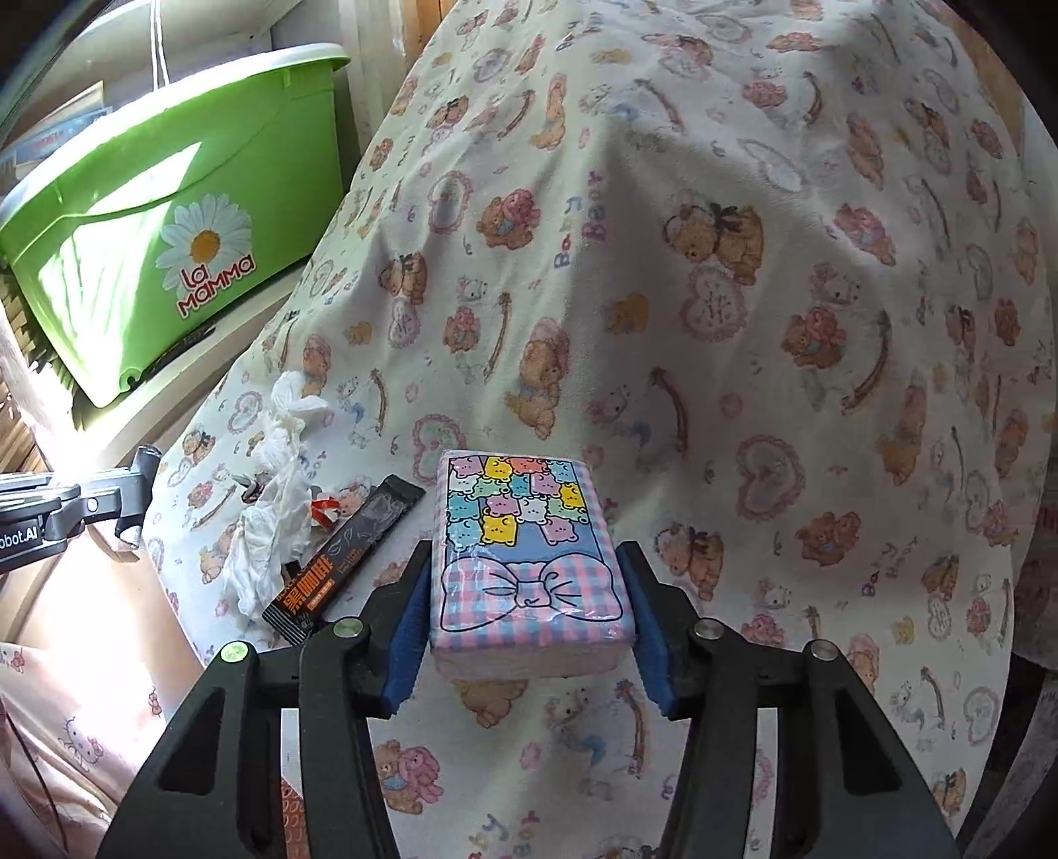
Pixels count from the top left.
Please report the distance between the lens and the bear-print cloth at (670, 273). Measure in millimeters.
Roughly 135 millimeters.
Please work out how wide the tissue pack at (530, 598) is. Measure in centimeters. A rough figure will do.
Roughly 5 centimeters.
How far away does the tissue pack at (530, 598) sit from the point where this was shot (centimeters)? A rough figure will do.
Roughly 9 centimeters.
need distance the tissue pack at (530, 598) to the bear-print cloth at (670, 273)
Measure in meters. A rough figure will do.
Roughly 0.12 meters.
